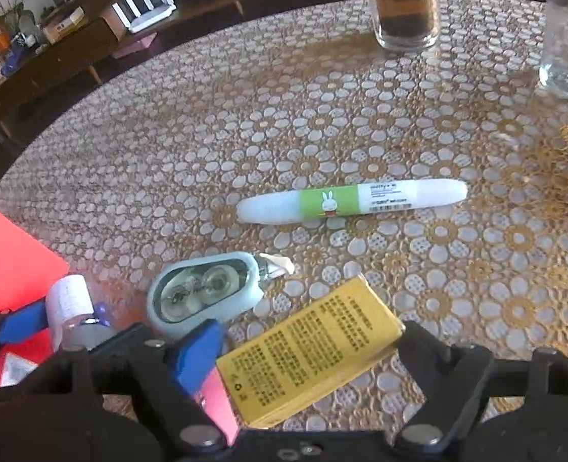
Question: How far apart are point (463,108) and point (123,213) in real space, point to point, in centimetres?
Answer: 29.1 centimeters

Question: what is distance between point (152,383) and point (428,99)
Measure in centimetres.
Answer: 27.1 centimeters

Question: At what distance from the camera does point (428,99) appear, in centimetres?
Answer: 26.4 centimeters

Question: Does point (53,220) or point (463,108) sit farther from the camera?
Answer: point (53,220)

Question: Of point (30,208) and point (424,319), which has the smaller depth?
Answer: point (424,319)

Question: Measure how far point (424,319) and point (53,220) are from each other. Measure in centimetres.
Answer: 36.5 centimeters

Question: Estimate depth: point (152,383). Measure in centimetres.
Answer: 7.4 centimeters

Question: 47 centimeters: is point (123,213) farther than that from the camera? (yes/no)
Answer: no

